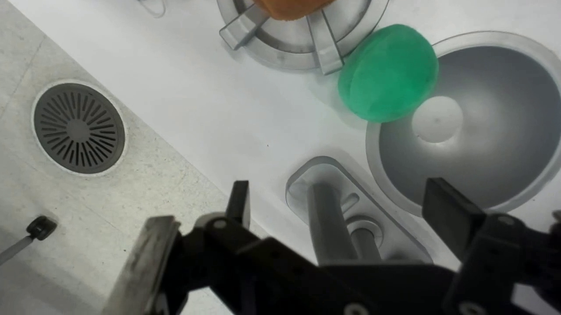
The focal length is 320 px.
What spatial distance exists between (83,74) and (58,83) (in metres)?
0.07

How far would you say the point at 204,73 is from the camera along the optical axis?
28.4 centimetres

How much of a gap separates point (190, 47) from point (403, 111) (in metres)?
0.18

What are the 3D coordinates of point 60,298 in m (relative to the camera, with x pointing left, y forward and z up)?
(0.759, 1.103, -0.481)

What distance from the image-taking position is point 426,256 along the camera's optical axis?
31.0 centimetres

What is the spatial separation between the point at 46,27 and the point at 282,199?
0.26 m

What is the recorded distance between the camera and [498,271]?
0.09 meters

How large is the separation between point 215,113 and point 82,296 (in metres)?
1.13

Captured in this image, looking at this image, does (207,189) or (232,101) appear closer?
(232,101)

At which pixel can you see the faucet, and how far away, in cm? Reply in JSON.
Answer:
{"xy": [328, 228], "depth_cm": 23.5}

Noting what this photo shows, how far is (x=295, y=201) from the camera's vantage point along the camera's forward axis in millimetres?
295

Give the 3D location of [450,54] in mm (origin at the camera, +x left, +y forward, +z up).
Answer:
(-140, 266, 87)

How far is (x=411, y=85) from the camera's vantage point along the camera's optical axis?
21.1 centimetres

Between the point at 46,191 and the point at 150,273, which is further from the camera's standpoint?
the point at 46,191

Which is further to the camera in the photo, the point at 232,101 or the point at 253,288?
the point at 232,101

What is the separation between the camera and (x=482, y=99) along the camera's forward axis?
29.0cm

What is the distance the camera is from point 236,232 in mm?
112

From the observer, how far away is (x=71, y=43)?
11.31 inches
